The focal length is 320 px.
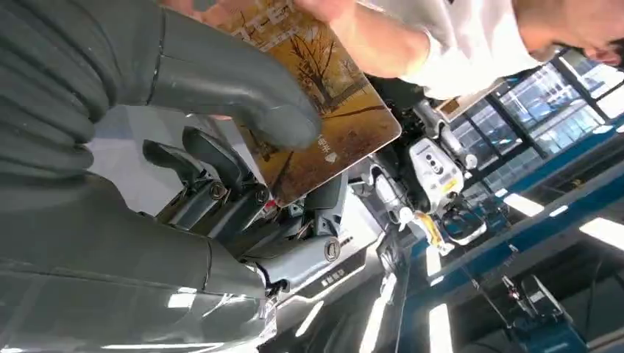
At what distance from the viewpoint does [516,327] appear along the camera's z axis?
1823 mm

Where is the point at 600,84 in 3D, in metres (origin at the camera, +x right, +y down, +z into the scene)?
(4.769, -1.555, 5.220)

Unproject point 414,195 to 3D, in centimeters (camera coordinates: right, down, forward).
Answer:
(59.5, 10.0, 185.7)

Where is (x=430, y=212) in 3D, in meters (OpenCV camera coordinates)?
(0.689, 0.199, 1.853)

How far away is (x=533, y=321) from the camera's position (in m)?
1.759

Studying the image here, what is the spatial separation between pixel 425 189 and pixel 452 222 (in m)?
0.306

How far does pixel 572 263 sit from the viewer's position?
300.8cm

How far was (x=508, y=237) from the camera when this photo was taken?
12.010ft

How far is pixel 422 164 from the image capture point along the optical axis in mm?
1814

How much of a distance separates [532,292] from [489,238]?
91.62 inches

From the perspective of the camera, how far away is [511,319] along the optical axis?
6.154 ft

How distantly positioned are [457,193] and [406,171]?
32.7cm

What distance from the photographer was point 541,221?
3.488 meters

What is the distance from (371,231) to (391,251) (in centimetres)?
198.4

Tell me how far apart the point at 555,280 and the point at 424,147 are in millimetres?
2344

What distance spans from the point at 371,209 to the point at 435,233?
530.1 centimetres

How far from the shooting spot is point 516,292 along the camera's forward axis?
181.5 centimetres

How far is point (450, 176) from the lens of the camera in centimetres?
181.9
